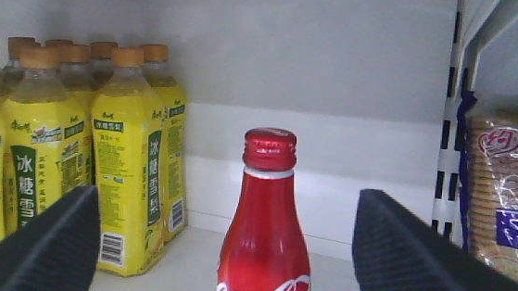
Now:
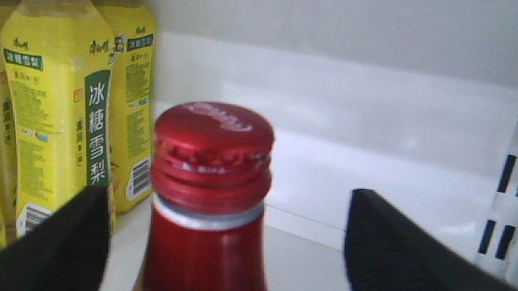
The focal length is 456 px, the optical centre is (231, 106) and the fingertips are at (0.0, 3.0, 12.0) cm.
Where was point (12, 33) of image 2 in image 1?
[101, 109]
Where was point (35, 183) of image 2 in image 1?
[111, 215]
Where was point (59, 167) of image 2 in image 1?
[131, 200]
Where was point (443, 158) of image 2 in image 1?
[397, 177]
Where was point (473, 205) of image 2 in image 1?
[422, 210]
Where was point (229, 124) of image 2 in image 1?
[277, 133]
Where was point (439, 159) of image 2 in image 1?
[395, 179]
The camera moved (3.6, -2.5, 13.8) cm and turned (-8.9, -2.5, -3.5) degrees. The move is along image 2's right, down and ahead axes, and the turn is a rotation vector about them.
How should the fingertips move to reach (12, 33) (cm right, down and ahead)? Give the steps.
In image 1: (101, 109)
Lens distortion: small
Corrected for the turn = (101, 109) rotated by (8.9, 2.5, 3.5) degrees = (123, 31)
Disparity in x = 123 − 12 = 111 px
Pixels from centre = 123 − 231 = -108 px
Depth = (focal length × move right − pixels from centre × move ahead) / disparity = (456 × 3.6 − (-108) × 13.8) / 111 = (1641.6 − (-1490.4)) / 111 = 3132 / 111 = 28.2 cm
Right of the camera = (x − centre x) × depth / focal length = (12 − 231) × 28.2 / 456 = -13.5 cm
Down from the camera = (y − centre y) × depth / focal length = (33 − 106) × 28.2 / 456 = -4.5 cm
Offset = (right, down, depth) − fingertips = (-13.5, -4.5, 28.2) − (0.0, 3.0, 12.0) = (-13.5, -7.5, 16.2) cm
Between the fingers? no
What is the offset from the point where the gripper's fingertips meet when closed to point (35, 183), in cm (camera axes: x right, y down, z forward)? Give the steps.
In image 1: (111, 215)
Lens distortion: small
Corrected for the turn = (111, 215) rotated by (8.9, 2.5, 3.5) degrees = (130, 135)
Disparity in x = 130 − 35 = 95 px
Pixels from centre = 130 − 231 = -101 px
Depth = (focal length × move right − pixels from centre × move ahead) / disparity = (456 × 3.6 − (-101) × 13.8) / 95 = (1641.6 − (-1393.8)) / 95 = 3035.4 / 95 = 32.0 cm
Right of the camera ≈ -13.5 cm
Down from the camera ≈ 5.3 cm
Offset = (right, down, depth) − fingertips = (-13.5, 5.3, 32.0) − (0.0, 3.0, 12.0) = (-13.5, 2.3, 20.0) cm
Between the fingers? no
